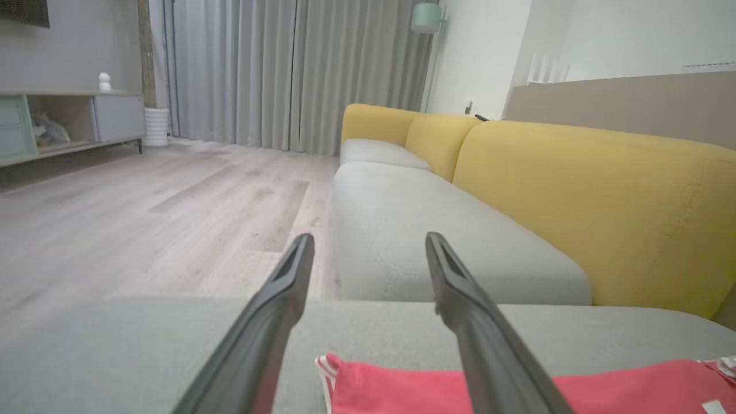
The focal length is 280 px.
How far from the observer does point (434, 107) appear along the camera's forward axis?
2979 millimetres

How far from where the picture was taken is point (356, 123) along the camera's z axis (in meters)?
2.713

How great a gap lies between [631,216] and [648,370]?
485 millimetres

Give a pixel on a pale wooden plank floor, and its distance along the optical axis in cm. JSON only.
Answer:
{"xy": [144, 218], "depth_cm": 129.8}

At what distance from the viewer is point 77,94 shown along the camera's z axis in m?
1.623

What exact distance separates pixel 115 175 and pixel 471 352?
2409 mm

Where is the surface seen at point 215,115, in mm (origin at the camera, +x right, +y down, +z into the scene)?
(-1781, -1220, 3262)

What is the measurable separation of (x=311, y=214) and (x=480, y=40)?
184.2 centimetres

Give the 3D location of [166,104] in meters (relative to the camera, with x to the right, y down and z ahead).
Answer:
(-2.311, -1.312, 3.153)

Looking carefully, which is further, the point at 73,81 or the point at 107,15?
the point at 107,15

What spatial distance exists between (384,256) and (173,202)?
1448 mm

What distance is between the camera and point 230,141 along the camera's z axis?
11.080 feet

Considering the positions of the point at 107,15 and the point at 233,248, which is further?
the point at 107,15

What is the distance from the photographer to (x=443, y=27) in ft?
9.657

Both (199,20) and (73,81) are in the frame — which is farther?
(199,20)

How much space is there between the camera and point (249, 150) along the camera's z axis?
3152 millimetres

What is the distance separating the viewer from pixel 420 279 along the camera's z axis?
556 mm

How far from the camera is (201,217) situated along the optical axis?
139.9 centimetres
